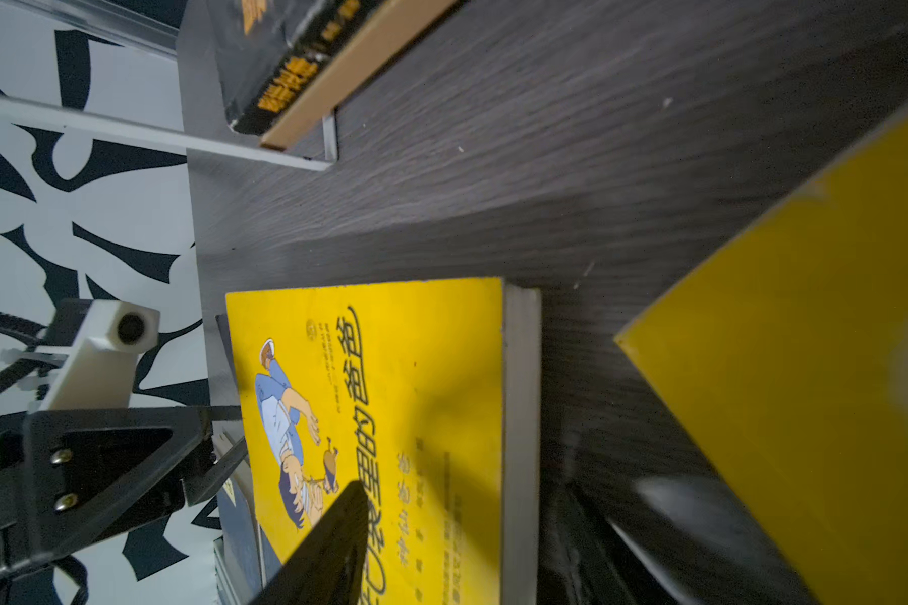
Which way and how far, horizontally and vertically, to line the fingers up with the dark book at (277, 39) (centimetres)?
5.4 left and 10.9 up

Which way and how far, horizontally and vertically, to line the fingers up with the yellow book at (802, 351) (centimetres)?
5.5 right and 5.7 up

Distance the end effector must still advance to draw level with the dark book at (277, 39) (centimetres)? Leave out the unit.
6.5

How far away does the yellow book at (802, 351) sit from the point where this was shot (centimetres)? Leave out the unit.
5.4

